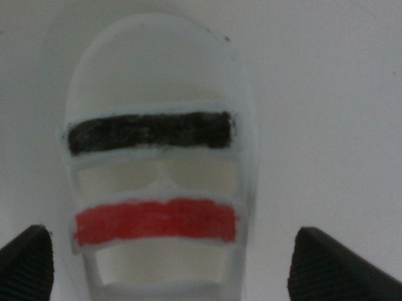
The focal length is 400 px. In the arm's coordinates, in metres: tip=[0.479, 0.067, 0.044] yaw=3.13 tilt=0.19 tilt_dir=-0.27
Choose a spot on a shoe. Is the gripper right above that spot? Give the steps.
Shoe: at (153, 168)
Where the gripper would land: (171, 255)
Offset right in the image ~ -0.007 m
Offset up in the image ~ 0.025 m
Image right, in the arm's axes = (cos(yaw), sin(yaw)) = (cos(3.13), sin(3.13)) = (-1.000, 0.012)
Image up, in the arm's axes = (-sin(yaw), cos(yaw)) = (-0.012, -1.000)
Move = offset right * image right + offset up * image up = -0.007 * (-1.000, 0.012) + 0.025 * (-0.012, -1.000) = (0.007, -0.025) m
New position = tip + move = (0.479, 0.067) + (0.007, -0.025) = (0.486, 0.042) m
Length of the move = sqrt(0.007**2 + (-0.025)**2) = 0.026 m
Lined up (within 0.02 m)? 0.026 >= 0.02, so no
